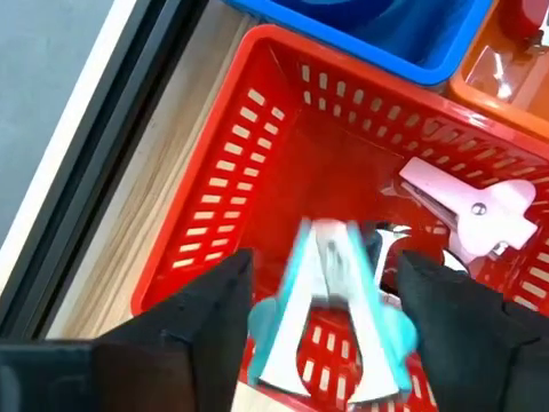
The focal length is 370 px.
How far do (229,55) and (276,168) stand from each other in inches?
2.32

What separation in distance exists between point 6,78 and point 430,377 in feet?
4.71

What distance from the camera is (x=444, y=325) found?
0.08 m

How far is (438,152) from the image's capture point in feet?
0.47

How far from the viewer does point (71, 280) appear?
0.667ft

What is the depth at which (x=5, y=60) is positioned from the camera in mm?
1161

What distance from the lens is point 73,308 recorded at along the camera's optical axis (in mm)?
205

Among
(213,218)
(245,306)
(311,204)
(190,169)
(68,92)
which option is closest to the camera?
(245,306)

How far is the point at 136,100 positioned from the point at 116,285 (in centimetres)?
9.6

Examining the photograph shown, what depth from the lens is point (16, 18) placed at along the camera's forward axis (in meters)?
1.15

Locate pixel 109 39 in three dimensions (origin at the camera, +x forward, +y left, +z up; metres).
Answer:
(0.180, 0.078, 0.079)

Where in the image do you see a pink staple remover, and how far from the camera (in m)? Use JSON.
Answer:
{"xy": [474, 212], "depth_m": 0.128}

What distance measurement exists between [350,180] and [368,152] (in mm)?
15

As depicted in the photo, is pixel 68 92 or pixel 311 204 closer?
pixel 311 204

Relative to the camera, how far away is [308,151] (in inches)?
6.82

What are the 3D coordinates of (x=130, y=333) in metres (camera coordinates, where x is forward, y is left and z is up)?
(0.062, 0.024, -0.021)

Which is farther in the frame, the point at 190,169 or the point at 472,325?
the point at 190,169

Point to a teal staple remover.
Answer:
(326, 303)

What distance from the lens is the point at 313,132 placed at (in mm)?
172
